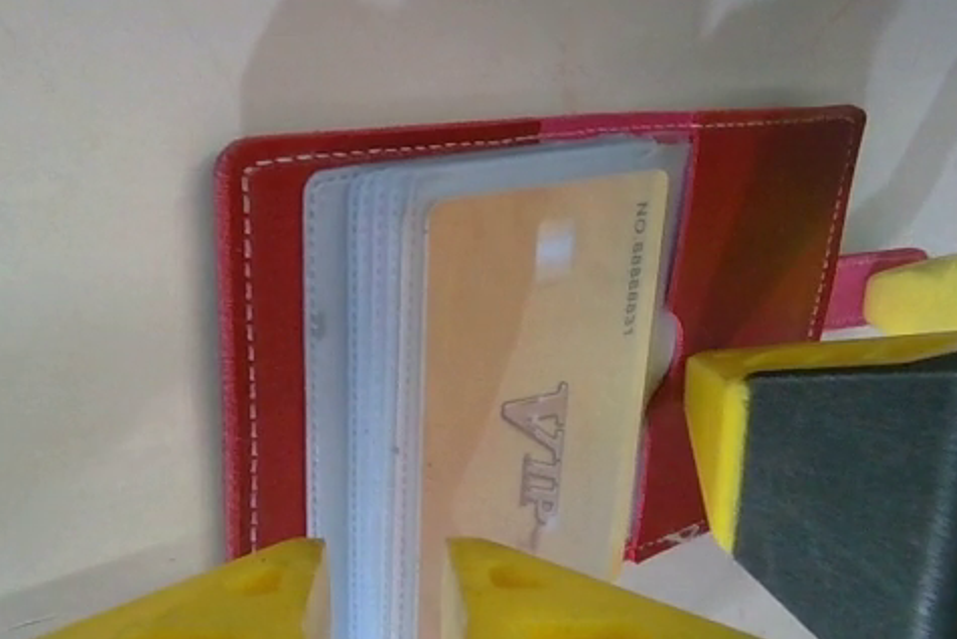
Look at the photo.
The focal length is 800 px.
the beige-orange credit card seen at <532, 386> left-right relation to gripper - right
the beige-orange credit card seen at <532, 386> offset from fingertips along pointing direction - 3.9cm
